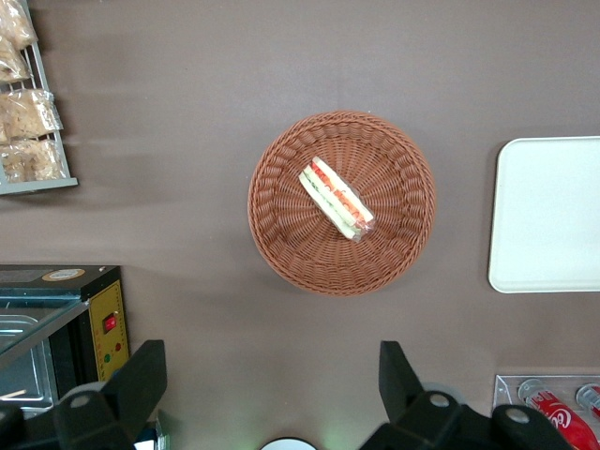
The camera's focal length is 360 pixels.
0.1 m wide hole, the sandwich pass or not
Yes or no?
Answer:
Yes
Which object has the greater depth, the basket or the sandwich?
Answer:
The basket
will need to grip the basket, how wide is it
Answer:
0.290 m
